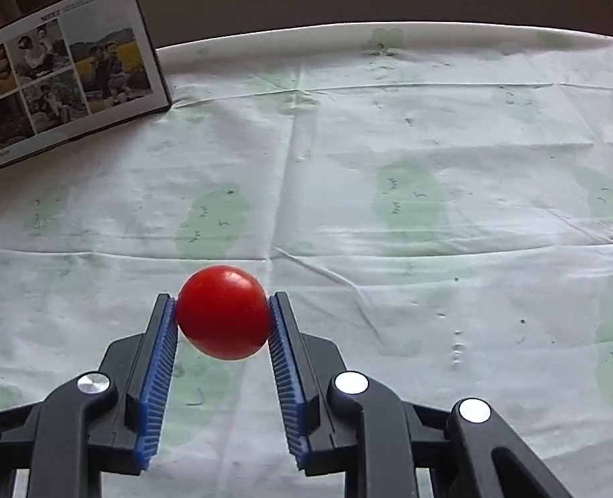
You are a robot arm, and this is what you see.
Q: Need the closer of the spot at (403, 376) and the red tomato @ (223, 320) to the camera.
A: red tomato @ (223, 320)
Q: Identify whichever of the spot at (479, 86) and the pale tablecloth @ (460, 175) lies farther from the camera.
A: spot at (479, 86)
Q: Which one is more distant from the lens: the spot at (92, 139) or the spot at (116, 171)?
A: spot at (92, 139)
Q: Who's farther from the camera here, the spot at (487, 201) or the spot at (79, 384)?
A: spot at (487, 201)
